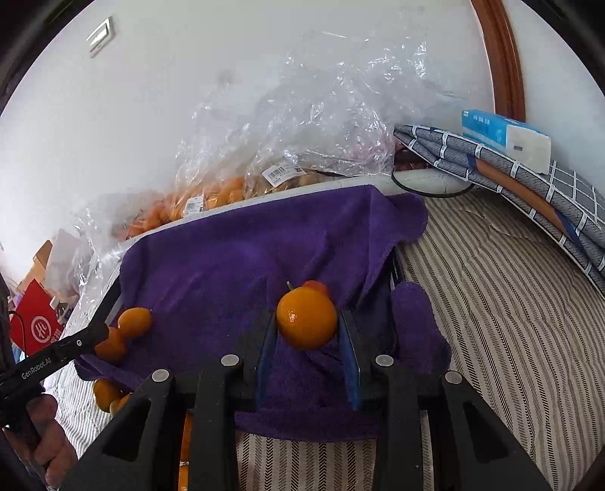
Any idea how wide the small orange seen at (305, 314) is? Tell me briefly.
=> Probably around 30 millimeters.
Please report the distance between the lens and the small orange seen at (305, 314). Tell me briefly.
=> I'd say 107 millimeters.
